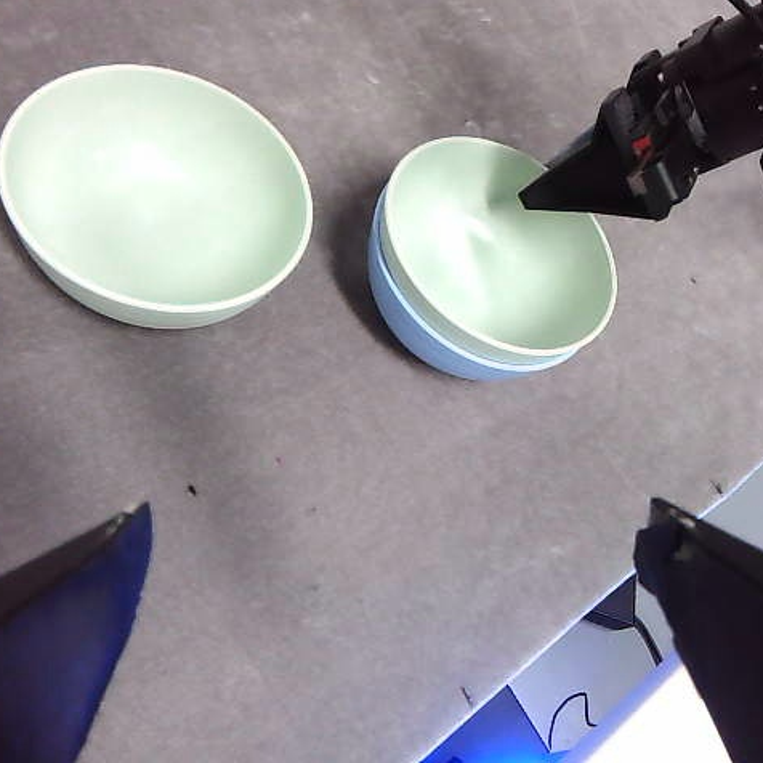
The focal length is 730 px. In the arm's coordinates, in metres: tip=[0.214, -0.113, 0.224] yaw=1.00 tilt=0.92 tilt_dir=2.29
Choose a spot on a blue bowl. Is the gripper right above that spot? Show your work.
Blue bowl: at (411, 329)
Spot straight below the gripper: (223, 698)
Offset right in the image: about 0.070 m
Offset up in the image: about 0.172 m
Image right, in the arm's axes = (cos(yaw), sin(yaw)) = (cos(1.00), sin(1.00)) = (0.540, 0.841)
Image up, in the arm's axes = (-sin(yaw), cos(yaw)) = (-0.841, 0.540)
Move = offset right * image right + offset up * image up = 0.070 * (0.540, 0.841) + 0.172 * (-0.841, 0.540) = (-0.107, 0.152) m
Target = tip + move = (0.214, -0.113) + (-0.107, 0.152) = (0.107, 0.039) m
Distance to move = sqrt((-0.107)^2 + 0.152^2) = 0.186 m
Lined up (within 0.02 m)? 0.186 >= 0.02, so no
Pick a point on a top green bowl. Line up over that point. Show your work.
Top green bowl: at (510, 281)
Spot straight below the gripper: (223, 698)
Offset right in the image: about 0.144 m
Offset up in the image: about 0.236 m
Image right, in the arm's axes = (cos(yaw), sin(yaw)) = (cos(1.00), sin(1.00)) = (0.540, 0.841)
Image up, in the arm's axes = (-sin(yaw), cos(yaw)) = (-0.841, 0.540)
Move = offset right * image right + offset up * image up = 0.144 * (0.540, 0.841) + 0.236 * (-0.841, 0.540) = (-0.121, 0.249) m
Target = tip + move = (0.214, -0.113) + (-0.121, 0.249) = (0.093, 0.136) m
Distance to move = sqrt((-0.121)^2 + 0.249^2) = 0.277 m
Lined up before moving (within 0.02 m)? 0.277 >= 0.02, so no
